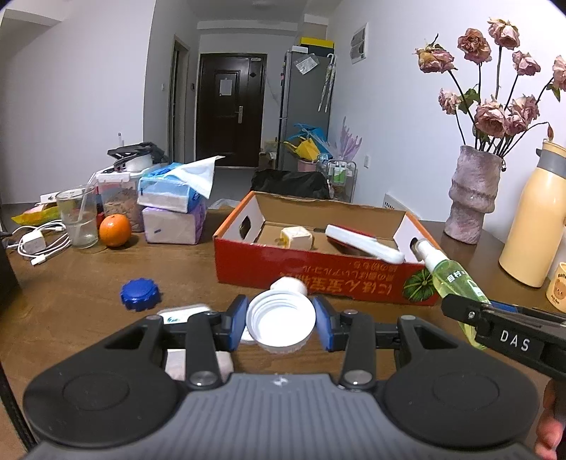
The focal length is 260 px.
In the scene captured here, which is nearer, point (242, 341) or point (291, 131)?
point (242, 341)

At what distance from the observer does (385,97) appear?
4.843ft

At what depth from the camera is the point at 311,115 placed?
276.3cm

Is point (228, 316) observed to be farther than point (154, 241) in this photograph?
No

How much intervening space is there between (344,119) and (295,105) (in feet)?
2.242

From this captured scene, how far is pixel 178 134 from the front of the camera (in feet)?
11.427

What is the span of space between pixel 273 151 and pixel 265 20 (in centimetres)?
232.7

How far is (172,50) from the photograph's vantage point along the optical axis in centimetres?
251.1

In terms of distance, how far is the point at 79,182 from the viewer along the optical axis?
2271 mm

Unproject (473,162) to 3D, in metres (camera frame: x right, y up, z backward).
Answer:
(0.448, 0.171, -0.483)

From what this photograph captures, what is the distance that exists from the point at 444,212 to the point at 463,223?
51.8cm

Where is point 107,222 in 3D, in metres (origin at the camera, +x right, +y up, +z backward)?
(-0.309, 0.025, -0.394)

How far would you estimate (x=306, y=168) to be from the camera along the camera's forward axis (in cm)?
253.7

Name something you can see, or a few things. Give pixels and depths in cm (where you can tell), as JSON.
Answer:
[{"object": "yellow flask", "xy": [534, 219]}, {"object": "red cardboard box", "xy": [318, 280], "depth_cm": 33.2}, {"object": "glass", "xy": [78, 216]}, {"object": "white screw cap", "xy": [281, 324], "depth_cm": 13.4}, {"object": "wooden table", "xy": [88, 280], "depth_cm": 31.8}, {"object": "blue lid", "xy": [139, 294], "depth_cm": 28.6}]

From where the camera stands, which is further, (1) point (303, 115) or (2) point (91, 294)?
(1) point (303, 115)

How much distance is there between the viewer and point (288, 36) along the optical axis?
3.587 metres

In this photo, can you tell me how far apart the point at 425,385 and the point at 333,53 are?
327.0 cm

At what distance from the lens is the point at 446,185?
3.178 ft
